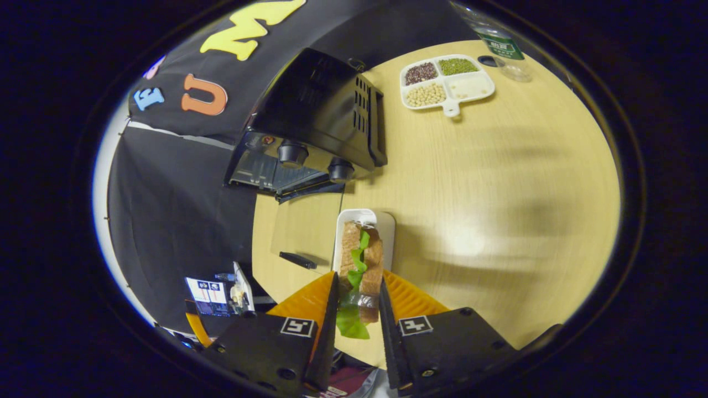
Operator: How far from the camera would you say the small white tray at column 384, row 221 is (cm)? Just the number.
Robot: 20.9
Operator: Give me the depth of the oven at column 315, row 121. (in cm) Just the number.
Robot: 17.6
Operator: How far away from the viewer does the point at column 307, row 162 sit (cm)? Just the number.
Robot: 21.1
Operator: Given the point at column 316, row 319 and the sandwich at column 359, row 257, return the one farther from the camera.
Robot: sandwich at column 359, row 257
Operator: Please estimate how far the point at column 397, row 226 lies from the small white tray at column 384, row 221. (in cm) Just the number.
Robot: 3.2
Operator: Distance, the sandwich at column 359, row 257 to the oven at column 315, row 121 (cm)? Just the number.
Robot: 16.2
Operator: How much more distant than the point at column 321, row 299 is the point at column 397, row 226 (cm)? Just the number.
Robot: 13.3
